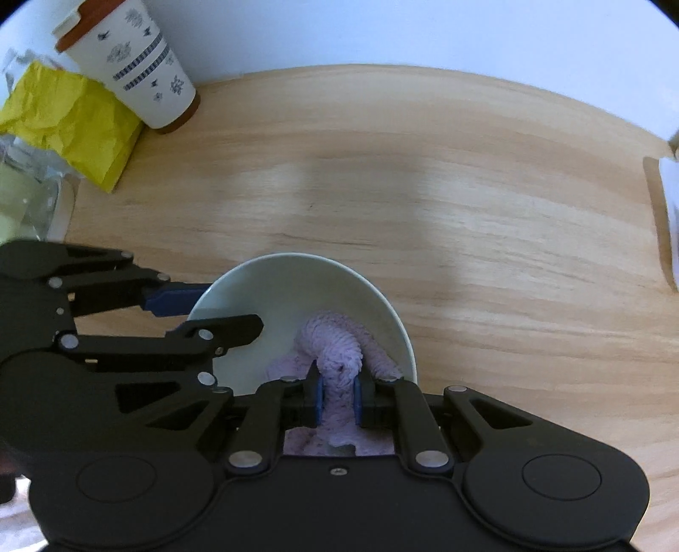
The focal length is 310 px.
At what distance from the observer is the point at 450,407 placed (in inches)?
3.22

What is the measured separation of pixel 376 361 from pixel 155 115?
308mm

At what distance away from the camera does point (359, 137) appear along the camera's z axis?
0.223 m

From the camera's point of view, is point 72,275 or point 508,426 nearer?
point 508,426

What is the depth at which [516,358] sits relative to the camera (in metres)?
0.172

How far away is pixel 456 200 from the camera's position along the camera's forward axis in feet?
0.654

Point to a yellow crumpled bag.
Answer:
(72, 123)

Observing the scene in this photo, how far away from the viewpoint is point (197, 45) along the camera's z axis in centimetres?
22.1

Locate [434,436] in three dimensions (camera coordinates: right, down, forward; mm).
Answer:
(22, 31, 64)

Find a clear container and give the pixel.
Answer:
[21, 187]

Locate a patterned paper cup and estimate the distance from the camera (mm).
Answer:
[136, 63], 173 mm

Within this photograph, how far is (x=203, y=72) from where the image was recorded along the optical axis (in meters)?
0.263

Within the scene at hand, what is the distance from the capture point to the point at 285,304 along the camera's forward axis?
0.148 m

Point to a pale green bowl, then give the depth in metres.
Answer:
(297,288), 0.143 metres

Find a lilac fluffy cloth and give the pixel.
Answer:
[335, 344]

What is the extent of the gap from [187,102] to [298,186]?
0.570ft

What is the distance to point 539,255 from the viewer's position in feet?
0.594

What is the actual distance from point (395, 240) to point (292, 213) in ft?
0.248

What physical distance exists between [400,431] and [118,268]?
0.148m

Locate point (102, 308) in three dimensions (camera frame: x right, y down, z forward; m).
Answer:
(-0.108, 0.005, 0.117)

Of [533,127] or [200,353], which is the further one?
[533,127]

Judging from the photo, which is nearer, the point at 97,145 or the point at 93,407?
the point at 93,407
